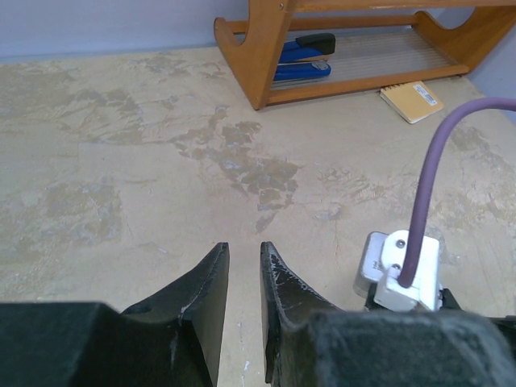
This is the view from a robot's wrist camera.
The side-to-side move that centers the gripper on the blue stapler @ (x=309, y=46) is 8 centimeters to the right.
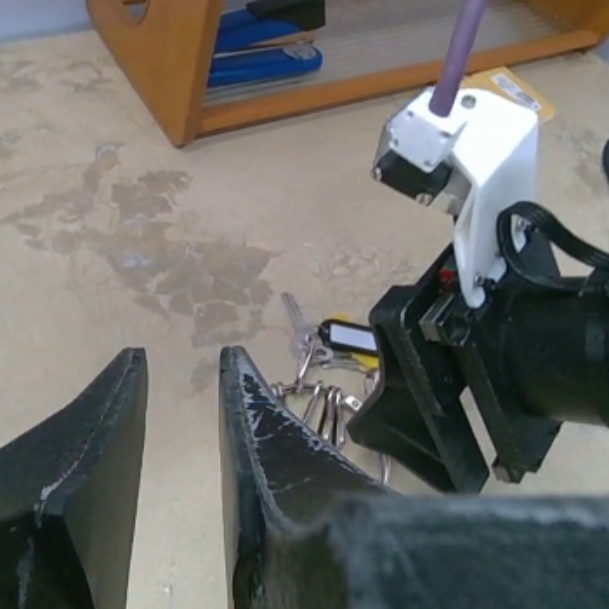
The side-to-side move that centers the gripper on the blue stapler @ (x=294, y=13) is 7 centimeters to the right.
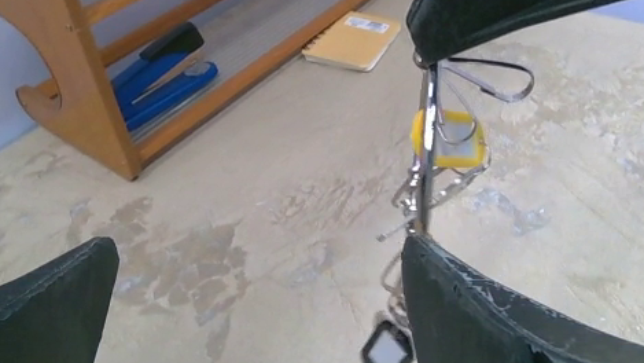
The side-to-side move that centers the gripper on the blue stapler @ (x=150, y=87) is 13 centimeters to the left.
